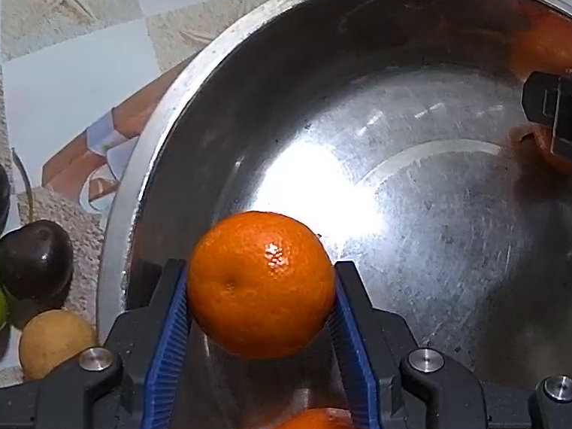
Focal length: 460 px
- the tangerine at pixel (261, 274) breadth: 1.4 inches
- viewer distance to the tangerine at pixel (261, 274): 4.0 inches
